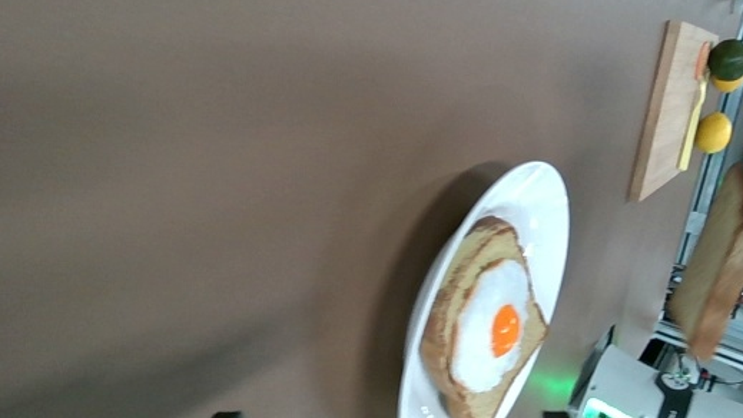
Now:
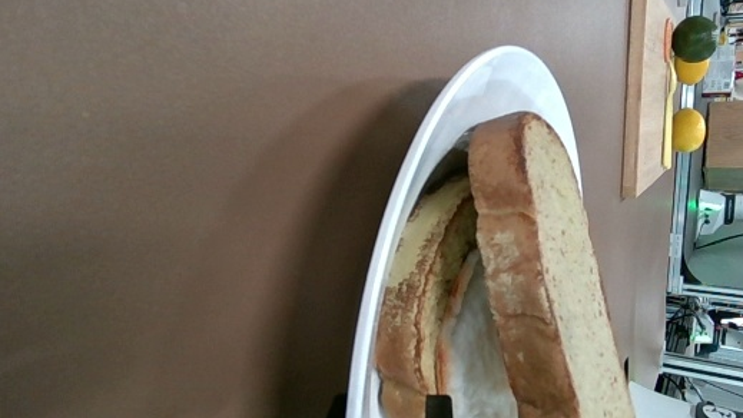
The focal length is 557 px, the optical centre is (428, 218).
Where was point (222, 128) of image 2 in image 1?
[373, 227]
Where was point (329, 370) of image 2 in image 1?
[399, 330]
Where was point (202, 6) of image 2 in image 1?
[374, 178]
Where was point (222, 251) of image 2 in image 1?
[366, 279]
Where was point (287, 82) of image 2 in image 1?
[401, 198]
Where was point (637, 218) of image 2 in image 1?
[644, 212]
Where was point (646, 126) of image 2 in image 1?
[661, 142]
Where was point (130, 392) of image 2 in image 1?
[328, 338]
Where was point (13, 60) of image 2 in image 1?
[316, 222]
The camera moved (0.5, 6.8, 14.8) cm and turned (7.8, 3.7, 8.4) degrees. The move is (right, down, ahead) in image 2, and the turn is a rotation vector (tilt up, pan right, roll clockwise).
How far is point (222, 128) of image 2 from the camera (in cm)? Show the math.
In image 1: (373, 227)
Lens distortion: small
With the camera's turn undone = (373, 227) rotated by (-7.8, -3.7, -8.4) degrees = (343, 314)
Disparity in y = 314 - 128 = 186 px
Pixels from centre = 314 - 218 = 96 px
Depth = (focal length * move down - pixels from centre * move ahead) / disparity = (557 * 6.8 - 96 * 14.8) / 186 = (3787.6 - 1420.8) / 186 = 2366.8 / 186 = 12.7 cm
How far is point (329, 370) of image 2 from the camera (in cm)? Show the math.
In image 1: (399, 330)
Lens distortion: small
With the camera's turn undone = (399, 330) rotated by (-7.8, -3.7, -8.4) degrees = (384, 418)
Disparity in x = 384 - 329 = 55 px
Pixels from centre = 384 - 428 = -44 px
Depth = (focal length * move right - pixels from centre * move ahead) / disparity = (557 * 0.5 - (-44) * 14.8) / 55 = (278.5 - (-651.2)) / 55 = 929.7 / 55 = 16.9 cm
